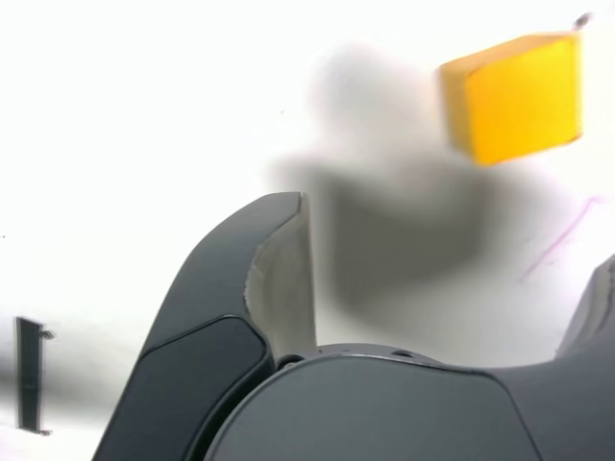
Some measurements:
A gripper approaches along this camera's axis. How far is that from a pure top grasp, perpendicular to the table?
28°.
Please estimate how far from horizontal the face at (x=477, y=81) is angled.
10°.
